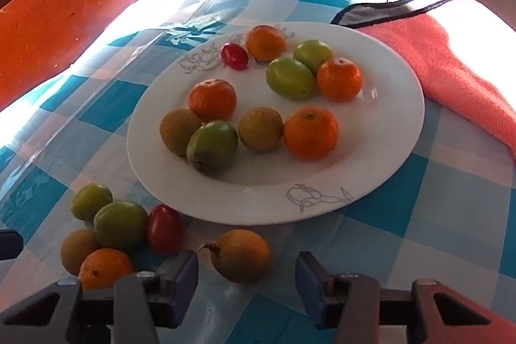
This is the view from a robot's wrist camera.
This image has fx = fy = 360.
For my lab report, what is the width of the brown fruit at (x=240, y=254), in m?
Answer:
0.027 m.
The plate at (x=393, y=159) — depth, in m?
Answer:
0.181 m.
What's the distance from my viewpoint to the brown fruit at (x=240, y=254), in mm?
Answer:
161 mm.
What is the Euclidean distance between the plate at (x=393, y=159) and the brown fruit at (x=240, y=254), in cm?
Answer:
9.6 cm.
